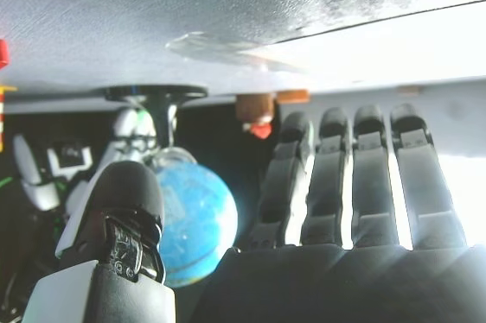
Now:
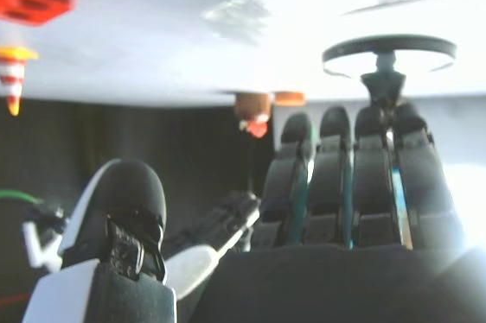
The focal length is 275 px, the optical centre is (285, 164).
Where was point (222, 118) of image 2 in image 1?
[225, 116]
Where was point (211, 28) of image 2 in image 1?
[178, 55]
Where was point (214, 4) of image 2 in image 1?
[169, 38]
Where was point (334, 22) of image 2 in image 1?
[318, 38]
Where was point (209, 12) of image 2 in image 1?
[167, 43]
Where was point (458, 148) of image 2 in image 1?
[476, 135]
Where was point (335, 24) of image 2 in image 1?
[319, 40]
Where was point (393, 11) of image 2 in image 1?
[387, 24]
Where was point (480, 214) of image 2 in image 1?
out of view
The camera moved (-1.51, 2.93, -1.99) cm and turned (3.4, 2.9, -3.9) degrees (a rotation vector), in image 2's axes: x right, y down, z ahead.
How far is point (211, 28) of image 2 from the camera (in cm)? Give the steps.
In image 1: (178, 55)
Lens distortion: small
With the camera's turn undone = (178, 55) rotated by (-3.4, -2.9, 3.9) degrees = (171, 64)
Disparity in x = 171 - 211 = -40 px
Pixels from centre = 171 - 285 = -114 px
Depth = (focal length * move right - pixels from centre * move ahead) / disparity = (275 * (-1.51) - (-114) * (-1.99)) / (-40) = (-415.25 - 226.86) / (-40) = -642.11 / (-40) = 16.1 cm
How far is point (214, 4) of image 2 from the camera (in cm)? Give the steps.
In image 1: (169, 38)
Lens distortion: small
With the camera's turn undone = (169, 38) rotated by (-3.4, -2.9, 3.9) degrees = (164, 47)
Disparity in x = 164 - 214 = -50 px
Pixels from centre = 164 - 285 = -121 px
Depth = (focal length * move right - pixels from centre * move ahead) / disparity = (275 * (-1.51) - (-121) * (-1.99)) / (-50) = (-415.25 - 240.79) / (-50) = -656.04 / (-50) = 13.1 cm
